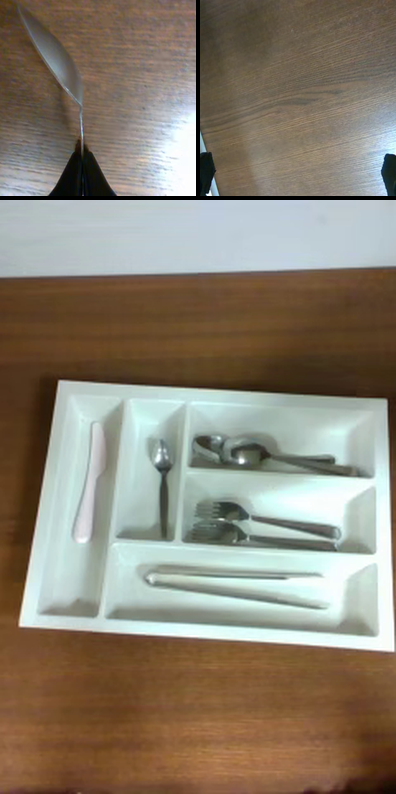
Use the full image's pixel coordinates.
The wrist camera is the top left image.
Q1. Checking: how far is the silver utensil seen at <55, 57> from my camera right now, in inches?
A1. 3.1 in

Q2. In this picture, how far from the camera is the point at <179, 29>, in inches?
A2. 3.2 in

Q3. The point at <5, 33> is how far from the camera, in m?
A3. 0.075 m

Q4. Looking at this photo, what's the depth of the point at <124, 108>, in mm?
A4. 90 mm

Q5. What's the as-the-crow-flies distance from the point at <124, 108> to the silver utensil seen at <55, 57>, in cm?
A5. 4.2 cm

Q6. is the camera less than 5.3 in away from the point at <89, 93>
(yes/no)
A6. Yes

